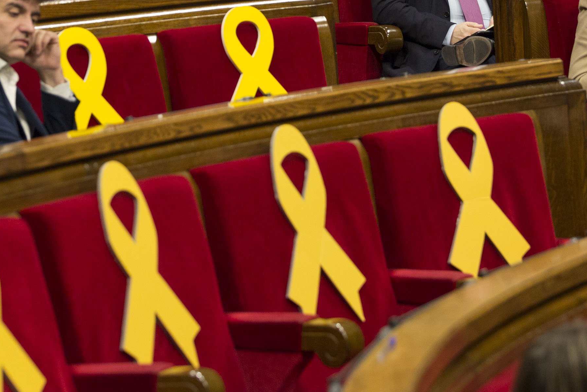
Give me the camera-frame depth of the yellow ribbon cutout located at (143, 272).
13.6 feet

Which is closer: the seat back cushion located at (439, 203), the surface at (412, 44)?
The seat back cushion located at (439, 203)

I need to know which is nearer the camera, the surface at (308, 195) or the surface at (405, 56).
The surface at (308, 195)

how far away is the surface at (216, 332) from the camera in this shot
13.9 feet

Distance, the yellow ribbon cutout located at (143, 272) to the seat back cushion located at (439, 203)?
3.1 feet

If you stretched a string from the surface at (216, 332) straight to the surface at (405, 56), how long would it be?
7.7 feet

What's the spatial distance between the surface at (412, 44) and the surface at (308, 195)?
6.6 feet

